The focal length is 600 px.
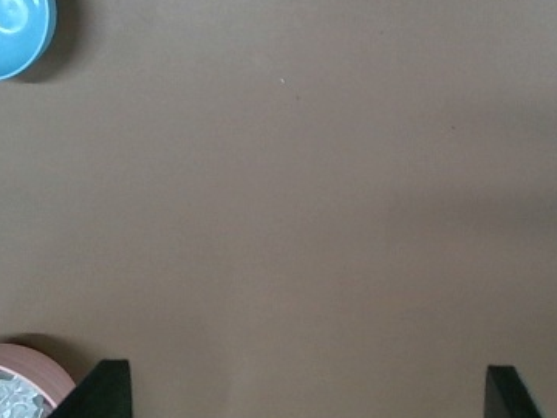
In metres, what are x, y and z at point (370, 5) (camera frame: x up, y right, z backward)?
(0.200, 0.091, -0.572)

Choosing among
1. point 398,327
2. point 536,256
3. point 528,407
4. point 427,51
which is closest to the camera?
point 528,407

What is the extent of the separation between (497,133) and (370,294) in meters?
0.220

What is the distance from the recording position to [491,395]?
143 millimetres

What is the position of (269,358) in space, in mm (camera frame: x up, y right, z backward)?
(-167, -8, -692)

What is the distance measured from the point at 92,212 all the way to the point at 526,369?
1.668 ft

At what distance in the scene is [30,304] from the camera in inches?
27.82

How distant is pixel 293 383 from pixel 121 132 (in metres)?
0.335

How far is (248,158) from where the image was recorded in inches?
24.84

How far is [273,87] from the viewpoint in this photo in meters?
0.607

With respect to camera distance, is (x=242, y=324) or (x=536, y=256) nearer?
(x=536, y=256)

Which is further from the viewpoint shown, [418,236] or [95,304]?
[95,304]

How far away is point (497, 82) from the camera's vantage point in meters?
0.577

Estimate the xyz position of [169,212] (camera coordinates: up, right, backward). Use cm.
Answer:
(-0.3, -11.4, -65.8)

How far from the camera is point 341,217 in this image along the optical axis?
2.087ft

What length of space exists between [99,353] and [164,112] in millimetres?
288

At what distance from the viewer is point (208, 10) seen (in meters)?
0.594

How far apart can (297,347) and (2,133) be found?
38.9 centimetres

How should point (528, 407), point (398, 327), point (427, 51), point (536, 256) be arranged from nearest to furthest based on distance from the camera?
point (528, 407) < point (427, 51) < point (536, 256) < point (398, 327)

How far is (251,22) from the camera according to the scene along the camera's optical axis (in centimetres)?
59.2

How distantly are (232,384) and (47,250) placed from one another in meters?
0.253

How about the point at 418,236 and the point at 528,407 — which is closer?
the point at 528,407

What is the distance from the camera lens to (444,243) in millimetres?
630
